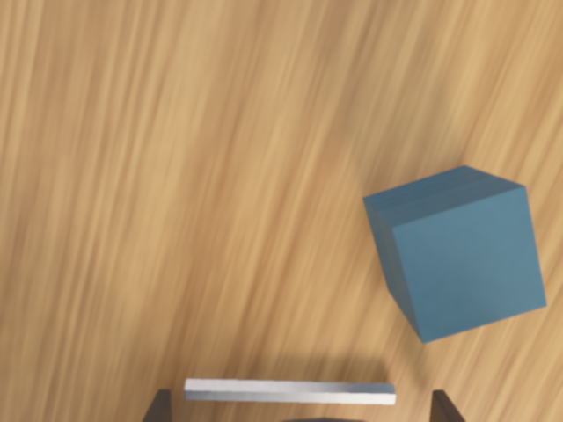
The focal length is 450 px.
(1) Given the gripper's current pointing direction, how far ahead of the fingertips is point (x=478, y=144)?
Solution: Around 0.5 cm.
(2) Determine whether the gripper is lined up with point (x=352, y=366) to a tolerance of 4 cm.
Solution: Yes.
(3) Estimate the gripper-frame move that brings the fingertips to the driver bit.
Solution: 0.4 cm left; 0.8 cm up; 0.2 cm back.
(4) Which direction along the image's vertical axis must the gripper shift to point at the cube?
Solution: Up.
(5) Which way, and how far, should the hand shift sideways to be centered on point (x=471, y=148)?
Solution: 5.1 cm right.
